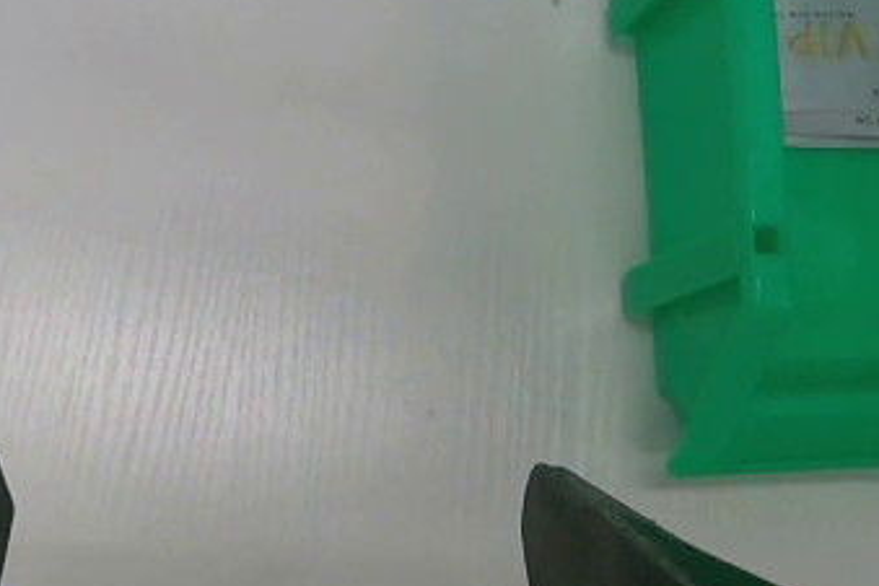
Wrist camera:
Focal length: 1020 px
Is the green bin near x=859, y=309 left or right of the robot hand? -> Right
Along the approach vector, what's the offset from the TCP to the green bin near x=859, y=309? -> 0.134 meters
